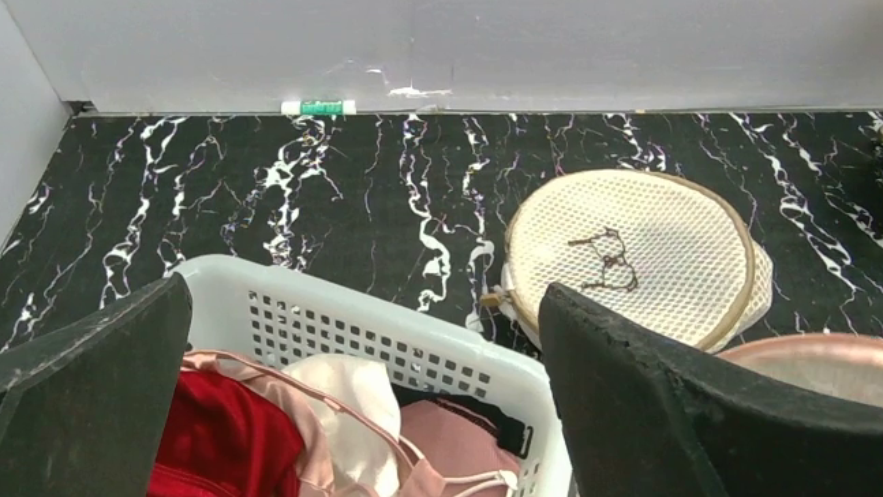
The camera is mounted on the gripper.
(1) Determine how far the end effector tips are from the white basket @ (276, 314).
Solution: Estimated at 9.6 inches.
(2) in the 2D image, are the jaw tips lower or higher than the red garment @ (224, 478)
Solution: In the 2D image, the jaw tips appear higher than the red garment @ (224, 478).
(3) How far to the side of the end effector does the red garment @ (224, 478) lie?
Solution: Around 3.2 inches to the left.
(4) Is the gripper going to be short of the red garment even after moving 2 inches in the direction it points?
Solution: no
